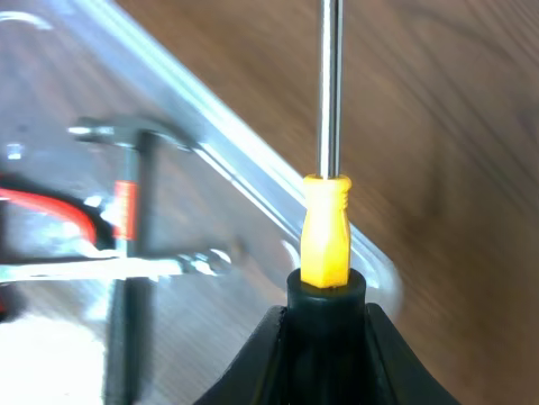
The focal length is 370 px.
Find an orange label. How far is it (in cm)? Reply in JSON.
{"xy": [125, 189], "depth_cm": 23.5}
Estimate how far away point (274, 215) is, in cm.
25.6
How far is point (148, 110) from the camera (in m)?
0.248
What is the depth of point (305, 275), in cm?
8.1
